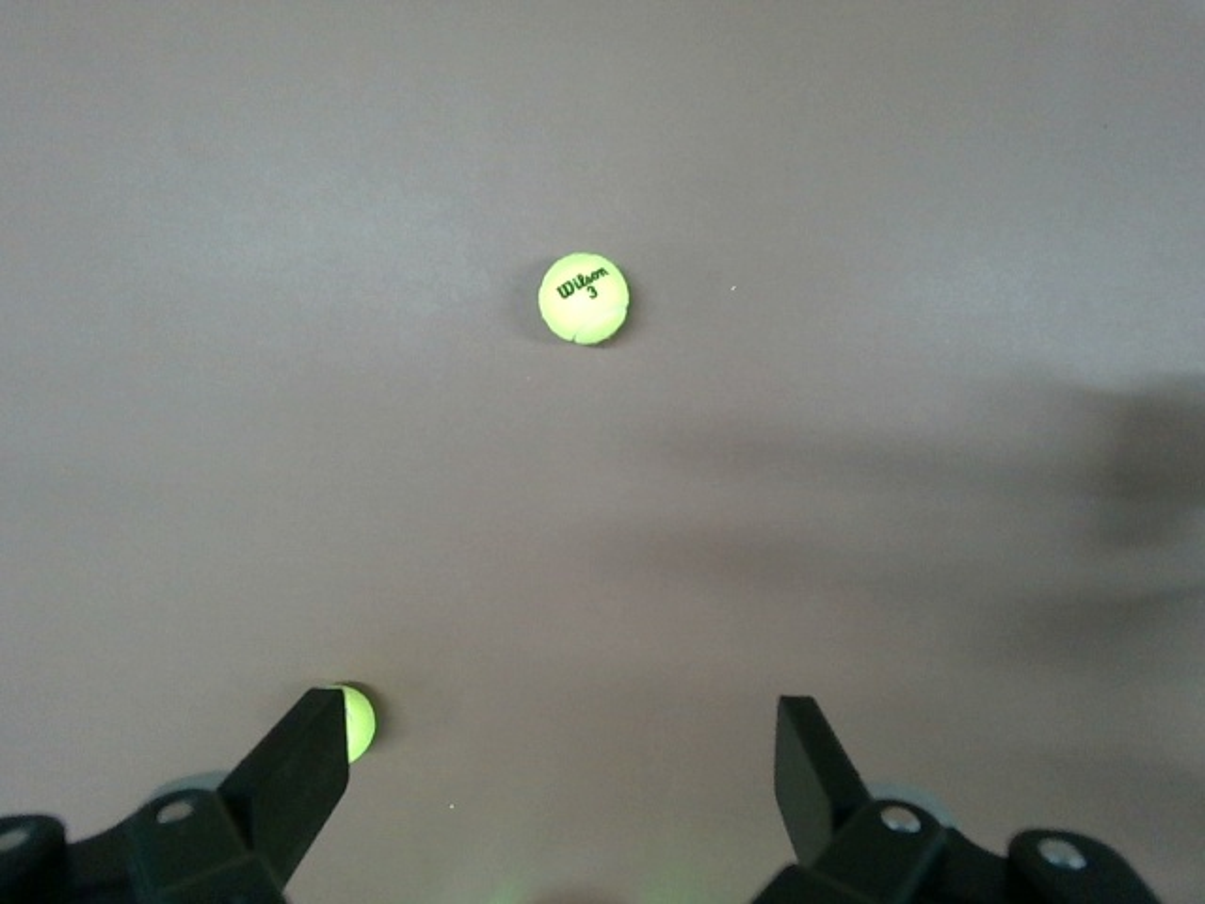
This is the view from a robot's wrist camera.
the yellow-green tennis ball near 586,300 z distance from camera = 54.1 cm.
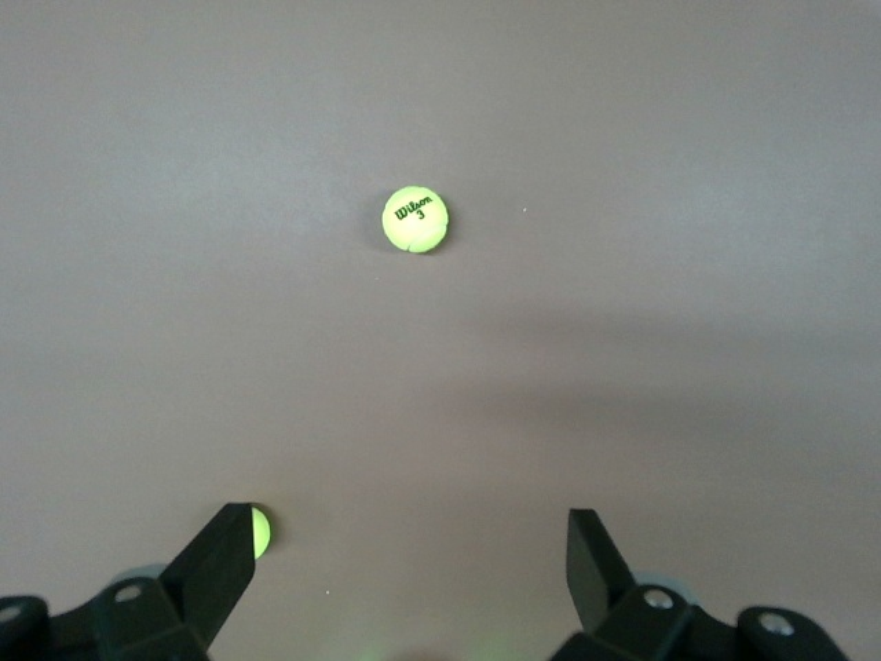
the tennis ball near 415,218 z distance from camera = 54.1 cm.
